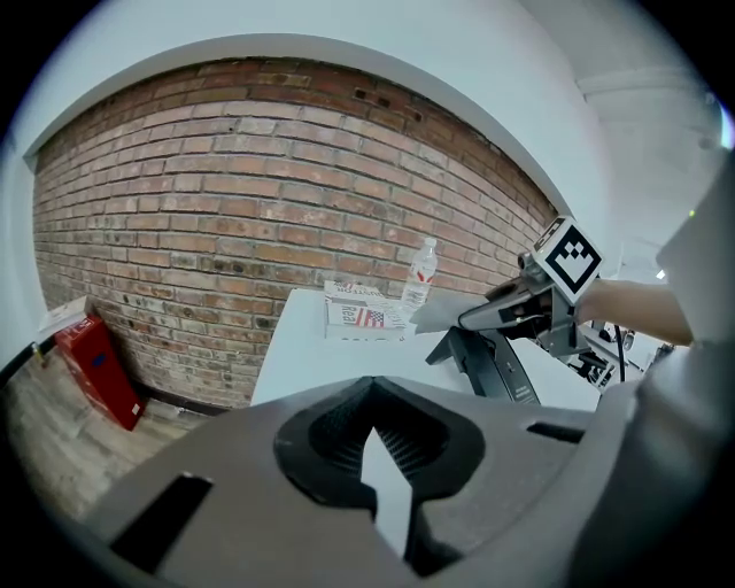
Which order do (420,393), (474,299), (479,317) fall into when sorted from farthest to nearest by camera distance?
(474,299)
(479,317)
(420,393)

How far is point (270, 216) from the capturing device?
42.2cm

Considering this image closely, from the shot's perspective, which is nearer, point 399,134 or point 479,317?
point 479,317

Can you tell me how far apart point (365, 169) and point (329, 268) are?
12.38 inches

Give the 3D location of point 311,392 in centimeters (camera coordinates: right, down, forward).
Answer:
(-3.0, 5.3, 8.2)

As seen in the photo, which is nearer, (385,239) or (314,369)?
(314,369)

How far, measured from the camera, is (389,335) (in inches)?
13.74

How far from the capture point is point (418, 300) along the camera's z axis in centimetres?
49.7

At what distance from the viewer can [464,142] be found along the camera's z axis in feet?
1.53

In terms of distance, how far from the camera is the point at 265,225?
1.400 feet

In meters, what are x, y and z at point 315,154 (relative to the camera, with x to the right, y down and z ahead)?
(-0.148, -0.383, 0.392)

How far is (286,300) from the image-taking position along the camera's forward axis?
51.6cm

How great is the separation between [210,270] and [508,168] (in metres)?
1.20

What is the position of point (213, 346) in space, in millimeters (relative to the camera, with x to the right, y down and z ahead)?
(-576, 198, 498)

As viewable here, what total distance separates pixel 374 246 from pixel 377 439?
484 millimetres

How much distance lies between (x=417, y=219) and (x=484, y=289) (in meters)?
0.49

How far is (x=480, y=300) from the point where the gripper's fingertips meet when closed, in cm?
19.4

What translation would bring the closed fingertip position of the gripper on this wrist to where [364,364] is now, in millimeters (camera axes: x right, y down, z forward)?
(-15, 65, 163)

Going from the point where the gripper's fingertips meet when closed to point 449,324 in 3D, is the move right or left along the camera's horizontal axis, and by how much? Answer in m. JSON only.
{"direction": "right", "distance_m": 0.113}

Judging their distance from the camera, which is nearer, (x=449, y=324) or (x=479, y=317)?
(x=479, y=317)

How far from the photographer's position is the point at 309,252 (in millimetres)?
486

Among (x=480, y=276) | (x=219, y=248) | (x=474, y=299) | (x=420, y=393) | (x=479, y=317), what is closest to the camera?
(x=420, y=393)

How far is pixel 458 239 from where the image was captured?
0.60m

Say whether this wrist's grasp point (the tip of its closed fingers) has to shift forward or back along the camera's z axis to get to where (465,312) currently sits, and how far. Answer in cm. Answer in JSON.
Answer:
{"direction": "forward", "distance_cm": 11.7}

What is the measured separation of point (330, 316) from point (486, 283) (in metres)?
0.74

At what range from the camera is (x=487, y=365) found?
0.20 metres

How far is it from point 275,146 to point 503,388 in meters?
0.71
